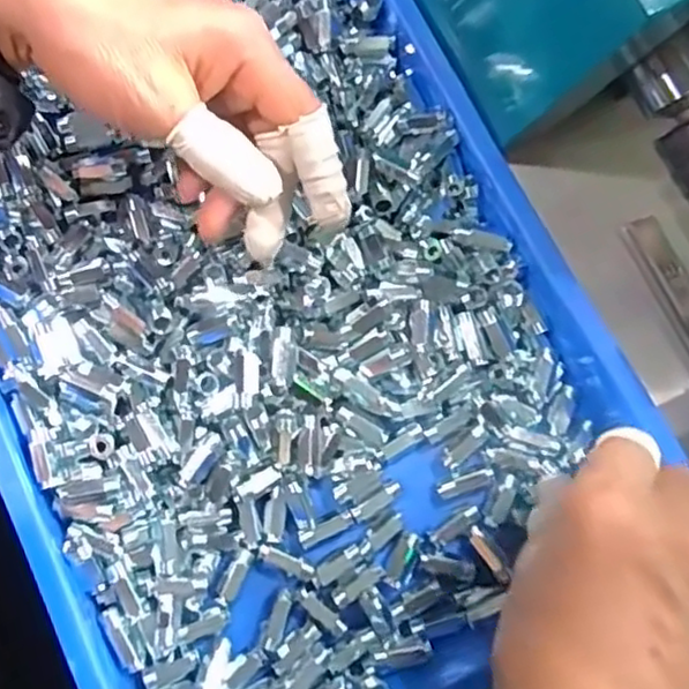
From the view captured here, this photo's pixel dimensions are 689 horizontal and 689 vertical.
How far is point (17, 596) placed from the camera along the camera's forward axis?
17.64 inches

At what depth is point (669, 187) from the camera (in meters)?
0.401

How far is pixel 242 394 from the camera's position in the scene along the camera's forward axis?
0.334 m

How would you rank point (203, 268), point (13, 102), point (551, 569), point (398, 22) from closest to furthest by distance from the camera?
point (13, 102) → point (551, 569) → point (203, 268) → point (398, 22)

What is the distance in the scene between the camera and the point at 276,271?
34.8cm

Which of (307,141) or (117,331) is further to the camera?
(117,331)

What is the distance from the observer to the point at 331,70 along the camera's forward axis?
37.8 cm

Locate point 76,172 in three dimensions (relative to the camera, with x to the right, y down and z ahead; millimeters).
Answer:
(-140, -90, 348)

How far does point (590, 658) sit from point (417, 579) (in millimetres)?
110

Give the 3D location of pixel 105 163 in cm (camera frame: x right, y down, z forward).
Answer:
(-12.5, -9.5, 35.1)

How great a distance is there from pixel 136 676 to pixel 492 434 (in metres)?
0.209

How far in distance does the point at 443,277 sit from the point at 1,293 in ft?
0.730

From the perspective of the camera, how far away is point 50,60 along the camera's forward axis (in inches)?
10.16

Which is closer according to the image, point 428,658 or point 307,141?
point 307,141

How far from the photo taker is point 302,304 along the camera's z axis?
0.348 meters

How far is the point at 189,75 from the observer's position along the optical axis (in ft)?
0.851

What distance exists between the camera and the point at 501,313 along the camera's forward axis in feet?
1.283

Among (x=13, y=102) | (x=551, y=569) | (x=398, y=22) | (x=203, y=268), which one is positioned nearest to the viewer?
(x=13, y=102)

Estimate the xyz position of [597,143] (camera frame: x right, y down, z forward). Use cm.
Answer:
(12.9, -10.9, 39.6)

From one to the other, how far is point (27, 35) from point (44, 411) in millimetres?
175

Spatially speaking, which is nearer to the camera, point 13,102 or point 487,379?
point 13,102

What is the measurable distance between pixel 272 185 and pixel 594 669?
20.4cm

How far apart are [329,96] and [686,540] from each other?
25.3 centimetres
